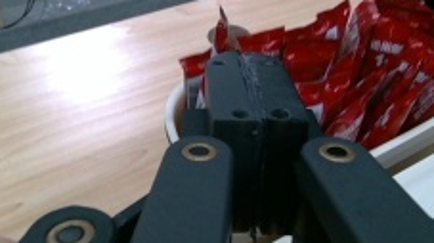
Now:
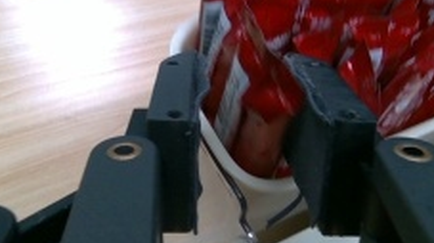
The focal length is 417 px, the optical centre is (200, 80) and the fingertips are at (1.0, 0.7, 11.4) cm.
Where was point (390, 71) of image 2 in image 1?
[328, 121]
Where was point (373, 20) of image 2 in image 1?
[313, 83]
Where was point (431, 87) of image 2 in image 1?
[366, 126]
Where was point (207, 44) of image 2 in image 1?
[193, 106]
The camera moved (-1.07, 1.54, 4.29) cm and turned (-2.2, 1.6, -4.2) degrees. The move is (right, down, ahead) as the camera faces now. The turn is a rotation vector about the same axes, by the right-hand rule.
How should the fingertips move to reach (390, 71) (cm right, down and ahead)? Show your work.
Same point in image 1: (328, 121)
Lens distortion: small
Without the rotation = (328, 121) rotated by (2.2, -1.6, 4.2) degrees = (312, 113)
Disparity in x = 312 - 390 = -78 px
Pixels from centre = 312 - 200 = 112 px
Depth = (focal length * move right - pixels from centre * move ahead) / disparity = (417 * (-1.07) - 112 * 4.29) / (-78) = (-446.19 - 480.48) / (-78) = -926.67 / (-78) = 11.9 cm
Right of the camera = (x - centre x) * depth / focal length = (390 - 200) * 11.9 / 417 = 5.4 cm
Down from the camera = (y - centre y) * depth / focal length = (71 - 80) * 11.9 / 417 = -0.3 cm
From the fingertips = (right, down, depth) - fingertips = (5.4, -0.3, 11.9) - (1.0, 0.7, 11.4) = (4.4, -1.0, 0.5) cm
Is that point where the fingertips would close? maybe
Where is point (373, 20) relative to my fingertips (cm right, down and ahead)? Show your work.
Same point in image 1: (313, 83)
Lens distortion: small
Without the rotation = (313, 83) rotated by (2.2, -1.6, 4.2) degrees = (301, 75)
Disparity in x = 301 - 373 = -72 px
Pixels from centre = 301 - 200 = 101 px
Depth = (focal length * move right - pixels from centre * move ahead) / disparity = (417 * (-1.07) - 101 * 4.29) / (-72) = (-446.19 - 433.29) / (-72) = -879.48 / (-72) = 12.2 cm
Right of the camera = (x - centre x) * depth / focal length = (373 - 200) * 12.2 / 417 = 5.1 cm
Down from the camera = (y - centre y) * depth / focal length = (20 - 80) * 12.2 / 417 = -1.8 cm
From the fingertips = (right, down, depth) - fingertips = (5.1, -1.8, 12.2) - (1.0, 0.7, 11.4) = (4.1, -2.5, 0.8) cm
Is that point where the fingertips would close? no
